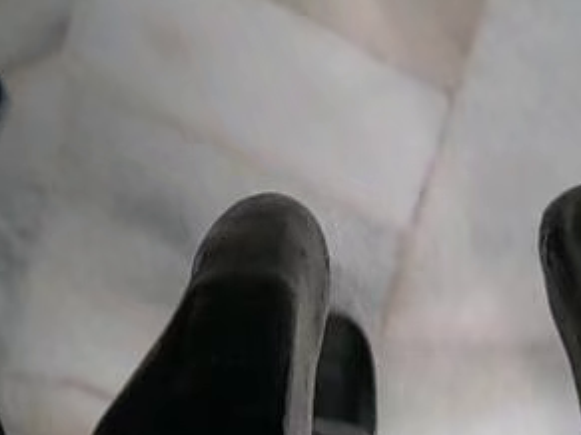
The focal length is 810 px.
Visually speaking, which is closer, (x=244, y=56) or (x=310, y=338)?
(x=310, y=338)

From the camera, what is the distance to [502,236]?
0.618m

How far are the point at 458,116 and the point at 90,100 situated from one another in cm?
28.7

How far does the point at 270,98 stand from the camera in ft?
2.063

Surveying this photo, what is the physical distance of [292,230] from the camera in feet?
0.302

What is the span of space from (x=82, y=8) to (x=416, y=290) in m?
0.343

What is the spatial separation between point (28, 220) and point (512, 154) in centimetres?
38.1

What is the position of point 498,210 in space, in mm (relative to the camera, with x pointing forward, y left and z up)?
(618, -161, 5)

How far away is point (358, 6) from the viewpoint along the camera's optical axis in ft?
2.059

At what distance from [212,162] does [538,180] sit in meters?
0.253

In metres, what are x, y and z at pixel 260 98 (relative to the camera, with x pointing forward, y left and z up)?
(0.629, 0.023, 0.093)

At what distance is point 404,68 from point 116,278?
27.7 centimetres

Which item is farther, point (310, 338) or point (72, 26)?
point (72, 26)

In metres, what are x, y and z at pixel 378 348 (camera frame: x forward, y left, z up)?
(0.619, -0.068, -0.101)

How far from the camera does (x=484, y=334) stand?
0.616 m

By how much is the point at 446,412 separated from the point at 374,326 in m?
0.086

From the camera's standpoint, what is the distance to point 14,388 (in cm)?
63.3

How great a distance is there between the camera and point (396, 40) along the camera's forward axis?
625mm

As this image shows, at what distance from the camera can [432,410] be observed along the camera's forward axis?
615 mm

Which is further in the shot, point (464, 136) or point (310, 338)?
point (464, 136)

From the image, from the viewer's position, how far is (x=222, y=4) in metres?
0.633
